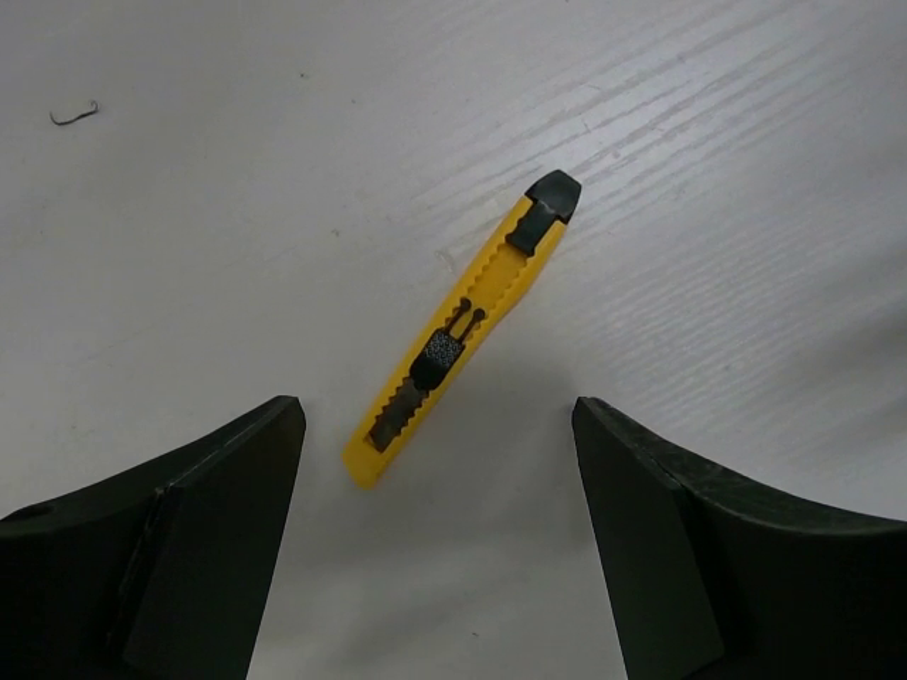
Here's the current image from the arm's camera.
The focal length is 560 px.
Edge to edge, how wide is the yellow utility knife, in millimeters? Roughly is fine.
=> About 15 millimetres.
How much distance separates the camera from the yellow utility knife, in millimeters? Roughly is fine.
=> About 146 millimetres.
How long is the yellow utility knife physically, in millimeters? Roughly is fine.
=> About 102 millimetres.
